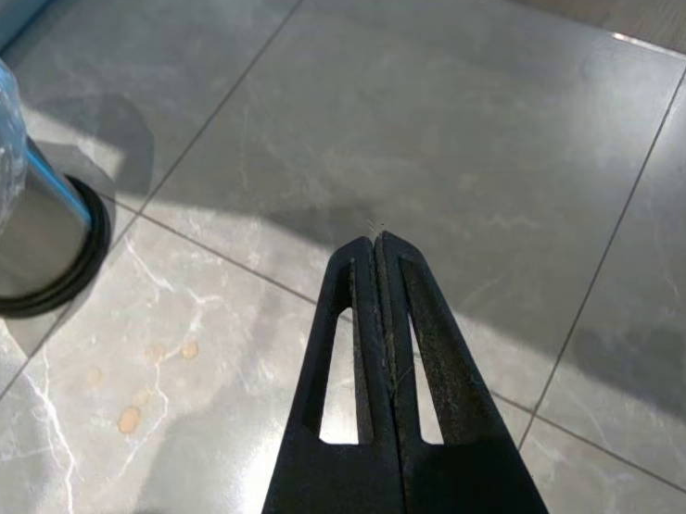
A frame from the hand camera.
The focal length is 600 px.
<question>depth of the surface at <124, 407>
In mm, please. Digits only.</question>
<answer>729</answer>
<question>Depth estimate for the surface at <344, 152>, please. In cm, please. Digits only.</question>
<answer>86.4</answer>
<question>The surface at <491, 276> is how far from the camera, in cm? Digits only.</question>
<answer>76.7</answer>
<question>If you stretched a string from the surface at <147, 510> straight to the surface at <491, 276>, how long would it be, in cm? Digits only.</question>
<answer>50.8</answer>
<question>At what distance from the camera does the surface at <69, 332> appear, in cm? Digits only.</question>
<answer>77.7</answer>
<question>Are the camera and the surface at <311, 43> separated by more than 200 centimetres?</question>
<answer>No</answer>
